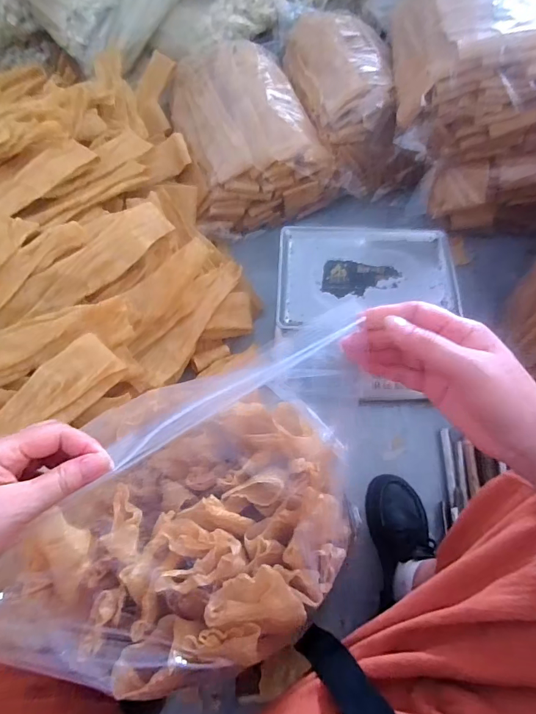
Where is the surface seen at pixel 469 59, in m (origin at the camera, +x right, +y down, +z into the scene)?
(0.330, -0.487, 0.645)

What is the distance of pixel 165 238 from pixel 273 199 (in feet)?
0.905

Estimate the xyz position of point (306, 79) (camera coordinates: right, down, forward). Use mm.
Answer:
(89, -636, 902)

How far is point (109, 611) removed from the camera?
0.333 m

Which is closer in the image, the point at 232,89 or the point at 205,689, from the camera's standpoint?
the point at 205,689

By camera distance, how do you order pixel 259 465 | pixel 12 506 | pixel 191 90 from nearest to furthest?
pixel 12 506
pixel 259 465
pixel 191 90

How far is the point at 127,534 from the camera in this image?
35.6 centimetres

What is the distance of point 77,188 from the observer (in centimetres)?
75.2

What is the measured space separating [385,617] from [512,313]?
26.15 inches

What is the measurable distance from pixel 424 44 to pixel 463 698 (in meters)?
0.955

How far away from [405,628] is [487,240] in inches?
33.18

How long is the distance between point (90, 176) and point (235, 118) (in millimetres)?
330

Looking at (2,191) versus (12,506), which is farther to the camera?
(2,191)

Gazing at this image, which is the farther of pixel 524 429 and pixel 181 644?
pixel 181 644

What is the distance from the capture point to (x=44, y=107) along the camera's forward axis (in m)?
0.795

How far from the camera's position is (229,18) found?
93.9 centimetres

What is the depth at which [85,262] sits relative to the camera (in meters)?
0.642

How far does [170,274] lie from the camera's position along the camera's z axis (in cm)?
70.0

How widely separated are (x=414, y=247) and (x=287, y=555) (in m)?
0.675

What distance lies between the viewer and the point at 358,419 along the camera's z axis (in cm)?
78.0

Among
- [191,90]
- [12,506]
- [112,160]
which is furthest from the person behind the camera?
[191,90]

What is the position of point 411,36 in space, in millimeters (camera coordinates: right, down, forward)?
(276, -617, 760)

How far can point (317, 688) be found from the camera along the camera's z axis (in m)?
0.331
